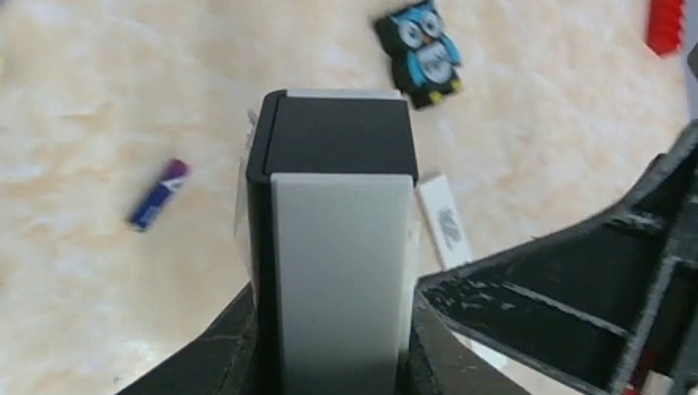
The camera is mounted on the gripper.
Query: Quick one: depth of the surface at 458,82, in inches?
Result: about 19.3 in
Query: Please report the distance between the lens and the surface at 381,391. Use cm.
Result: about 10.5 cm
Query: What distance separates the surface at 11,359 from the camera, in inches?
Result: about 12.0 in
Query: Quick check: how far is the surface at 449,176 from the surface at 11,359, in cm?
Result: about 31.2 cm
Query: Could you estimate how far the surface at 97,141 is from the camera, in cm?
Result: about 34.3 cm
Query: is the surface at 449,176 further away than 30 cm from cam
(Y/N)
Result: Y
